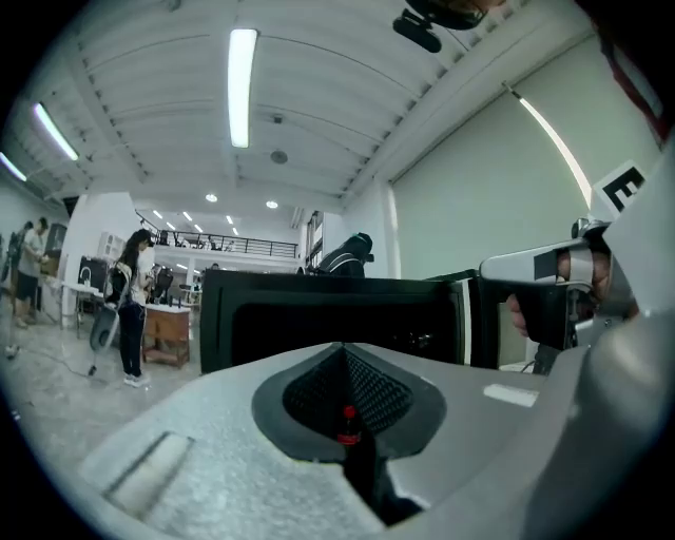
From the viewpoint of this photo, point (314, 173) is 230 cm away.
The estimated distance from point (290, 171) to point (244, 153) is 74 cm.
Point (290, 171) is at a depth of 222 cm.
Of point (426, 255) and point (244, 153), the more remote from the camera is point (244, 153).
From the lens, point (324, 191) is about 276 cm away.
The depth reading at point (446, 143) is 122 cm.
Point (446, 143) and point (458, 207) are 75 cm apart.
